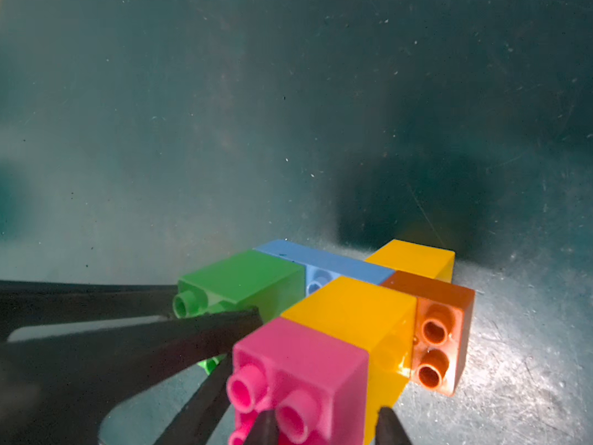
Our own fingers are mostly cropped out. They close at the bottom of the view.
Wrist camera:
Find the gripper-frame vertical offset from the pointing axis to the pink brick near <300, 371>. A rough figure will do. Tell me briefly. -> Jog 0.02 metres up.
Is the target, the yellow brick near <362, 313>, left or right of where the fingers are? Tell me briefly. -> For the yellow brick near <362, 313>, it's right.
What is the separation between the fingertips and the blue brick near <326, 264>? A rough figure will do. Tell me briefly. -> roughly 0.07 metres
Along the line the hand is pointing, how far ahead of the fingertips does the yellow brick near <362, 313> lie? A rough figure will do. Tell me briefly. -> Looks like 0.03 metres.
